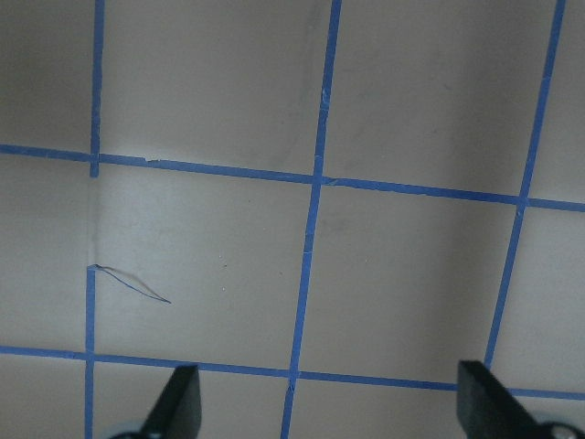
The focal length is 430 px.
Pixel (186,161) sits 467 millimetres from the camera.
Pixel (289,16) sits 440 millimetres from the camera.
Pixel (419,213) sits 487 millimetres from the camera.
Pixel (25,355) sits 507 millimetres from the camera.
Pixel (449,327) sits 517 millimetres from the camera.
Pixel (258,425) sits 536 millimetres from the camera.
